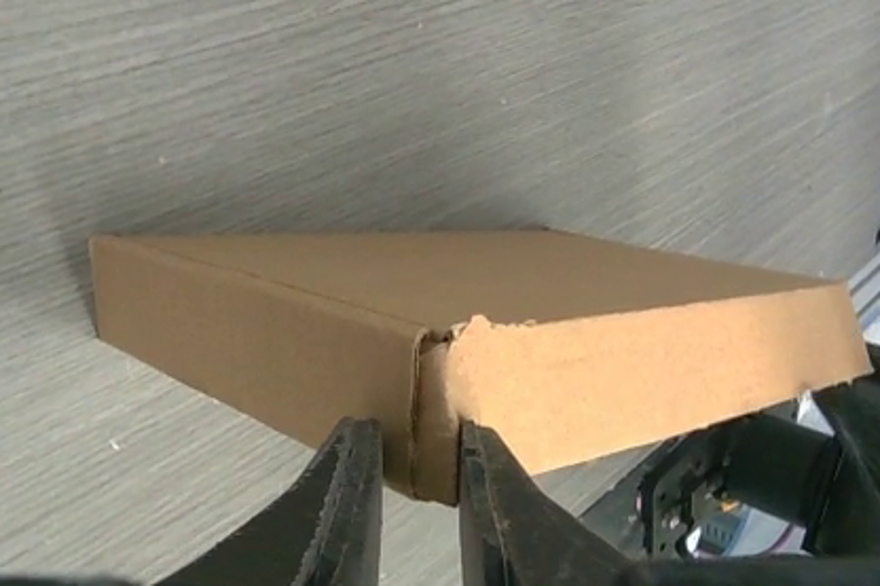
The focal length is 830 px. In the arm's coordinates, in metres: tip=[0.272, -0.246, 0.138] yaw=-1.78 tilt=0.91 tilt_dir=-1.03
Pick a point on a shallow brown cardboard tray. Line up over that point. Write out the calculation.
Shallow brown cardboard tray: pixel (582, 345)
Where the gripper would land: (312, 389)
Offset right in the image ≈ 0.041 m
Offset up in the image ≈ 0.009 m
Image right, in the arm's axes = (cos(yaw), sin(yaw)) = (cos(-1.78), sin(-1.78)) = (-0.208, -0.978)
Image up, in the arm's axes = (-sin(yaw), cos(yaw)) = (0.978, -0.208)
Move = offset right * image right + offset up * image up = 0.041 * (-0.208, -0.978) + 0.009 * (0.978, -0.208) = (0.000, -0.042) m
Goal = tip + move = (0.272, -0.246) + (0.000, -0.042) = (0.272, -0.288) m
Distance to move = sqrt(0.000^2 + (-0.042)^2) = 0.042 m
Lined up already (within 0.02 m)? 0.042 >= 0.02, so no
